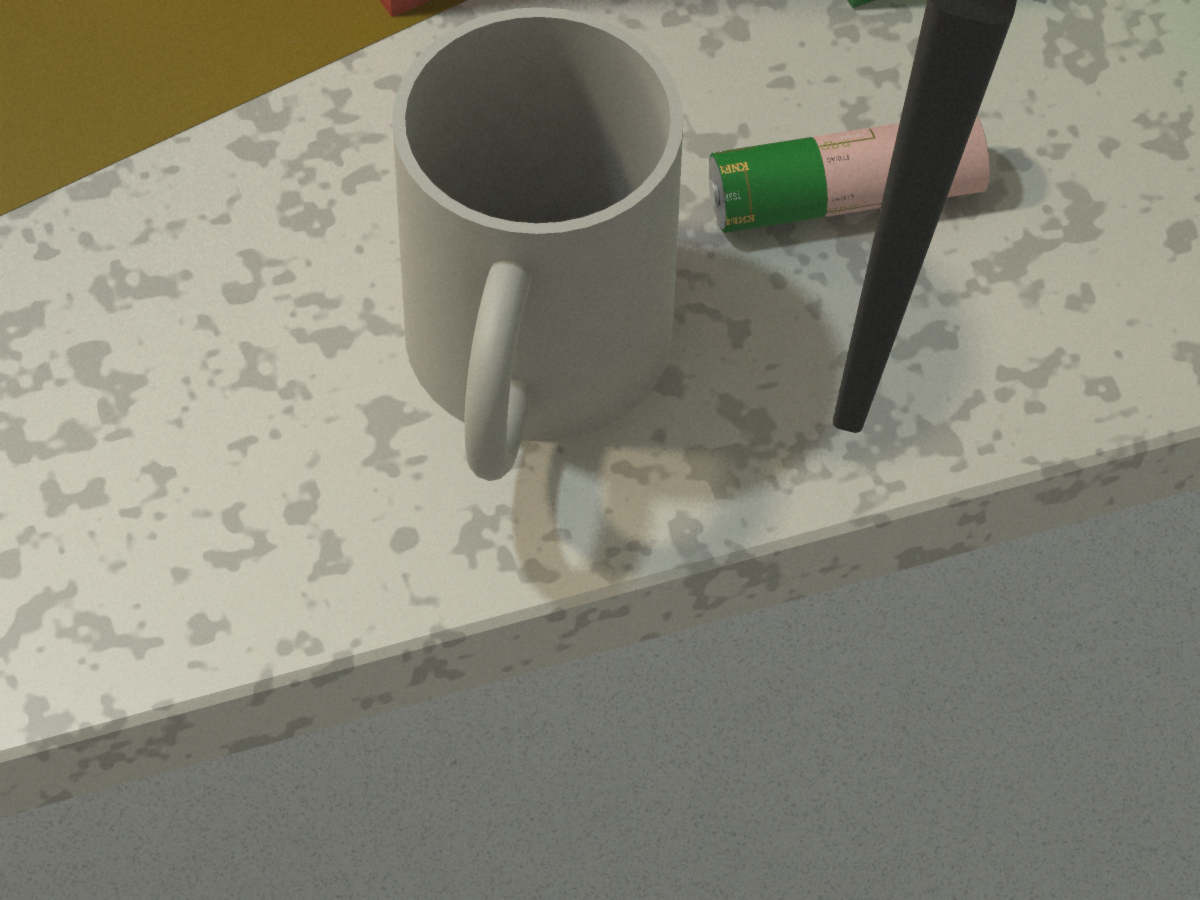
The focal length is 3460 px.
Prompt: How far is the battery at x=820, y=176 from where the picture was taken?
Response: around 34.8in

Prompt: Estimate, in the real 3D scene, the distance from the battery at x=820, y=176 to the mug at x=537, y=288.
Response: around 4.3in

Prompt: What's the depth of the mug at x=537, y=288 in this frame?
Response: around 31.8in

